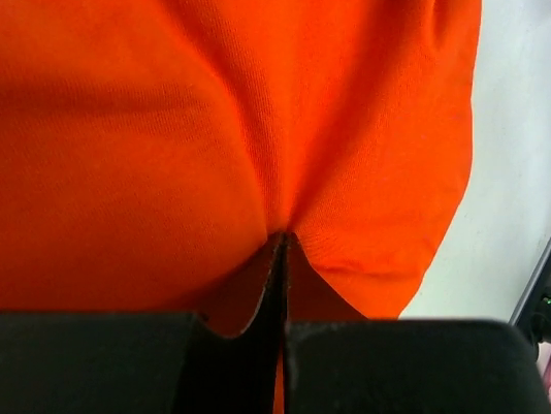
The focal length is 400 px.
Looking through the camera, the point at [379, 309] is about 18.4 cm away.
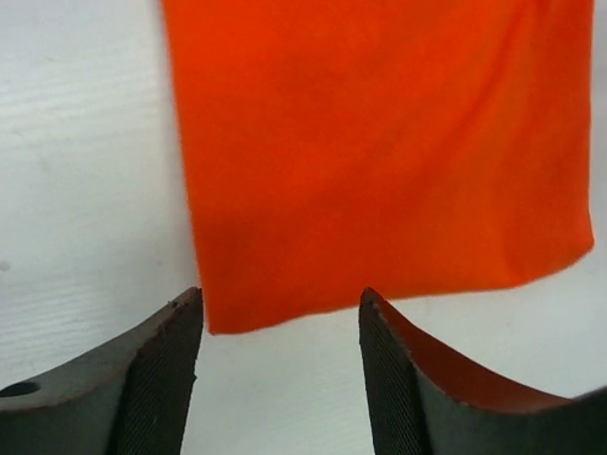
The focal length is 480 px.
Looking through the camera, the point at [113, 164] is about 20.9 cm away.
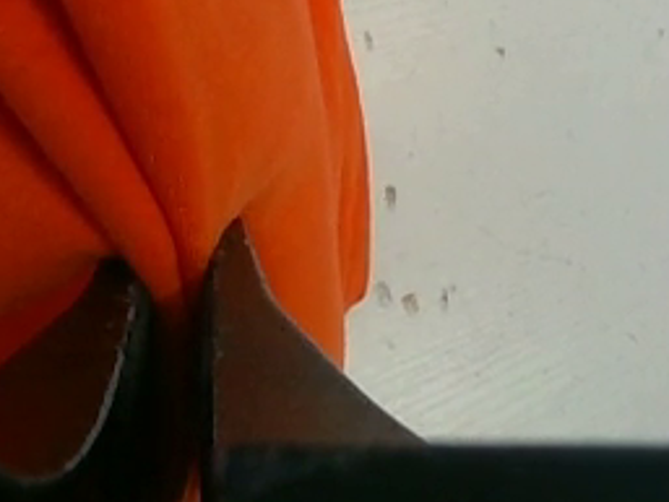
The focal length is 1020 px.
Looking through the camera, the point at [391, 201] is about 35.9 cm away.
